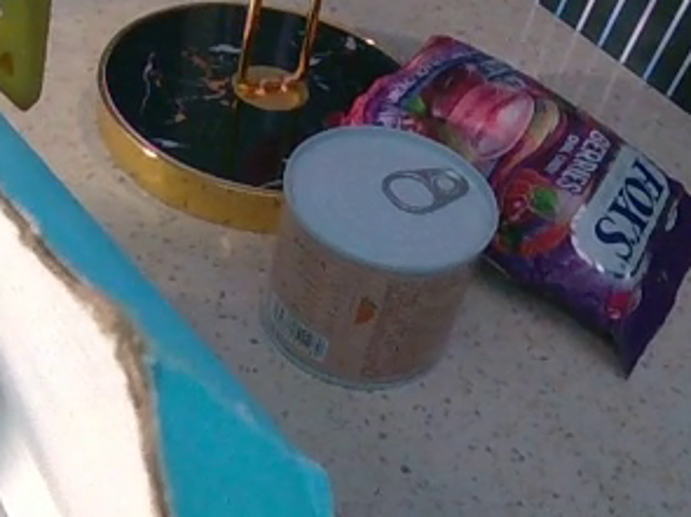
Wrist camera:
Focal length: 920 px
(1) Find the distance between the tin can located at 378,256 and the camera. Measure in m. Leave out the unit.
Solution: 0.296
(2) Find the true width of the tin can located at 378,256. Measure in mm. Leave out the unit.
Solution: 68
